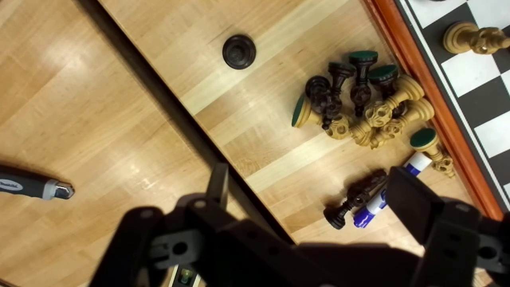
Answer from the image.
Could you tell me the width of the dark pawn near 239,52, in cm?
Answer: 3.7
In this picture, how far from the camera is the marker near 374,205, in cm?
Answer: 35.4
